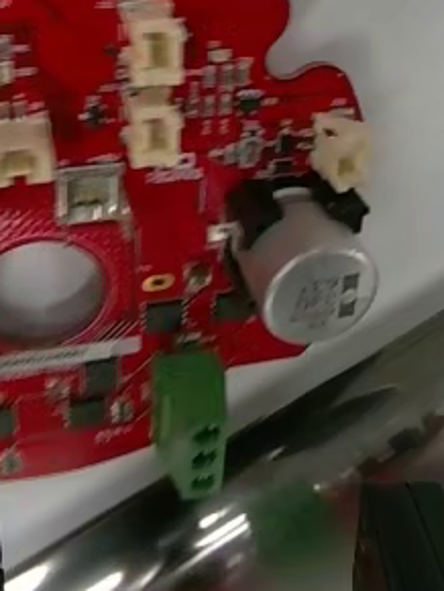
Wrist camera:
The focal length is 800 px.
Operator: Which one is deeper in the image, the circuit board near (86, 96) or pixel (106, 467)? Answer in a sentence.
Robot: Of pixel (106, 467) and the circuit board near (86, 96), the one farther from the camera is pixel (106, 467).
Operator: What is the distance between the camera and pixel (17, 21)? (in centimetres) Tell me briefly.
Robot: The distance from the camera to pixel (17, 21) is 8.5 cm.
Operator: Could you estimate how far pixel (143, 206) is from the camera? (in centimetres) Answer in a sentence.
Robot: From the look of it, pixel (143, 206) is 10.7 cm from the camera.
